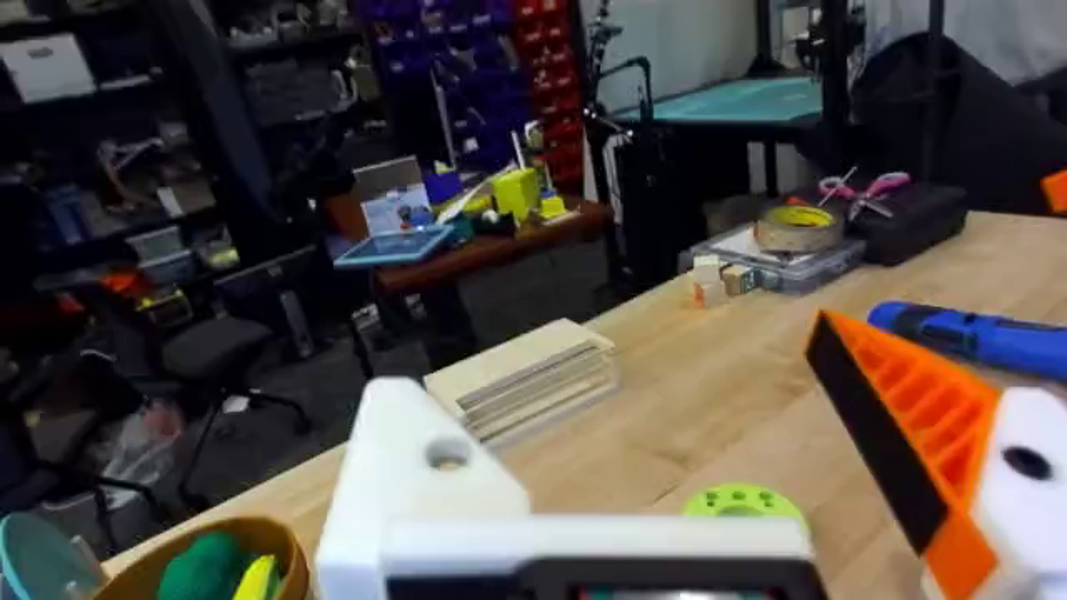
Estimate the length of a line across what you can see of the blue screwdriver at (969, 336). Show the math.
Actual size: about 4.0 cm
Edge pixels: (966, 357), (973, 314)
Size in the image = sqrt((973 - 966)^2 + (357 - 314)^2) = 44 px
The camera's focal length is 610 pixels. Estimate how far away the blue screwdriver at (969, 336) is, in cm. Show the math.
Distance = focal length * actual size / size in the image = 610 * 4.0 / 44 = 55.5 cm
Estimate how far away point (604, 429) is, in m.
0.59
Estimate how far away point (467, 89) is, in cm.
400.7
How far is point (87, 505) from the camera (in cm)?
228.5
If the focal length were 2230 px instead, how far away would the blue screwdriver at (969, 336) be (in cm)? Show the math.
Distance = focal length * actual size / size in the image = 2230 * 4.0 / 44 = 202.7 cm
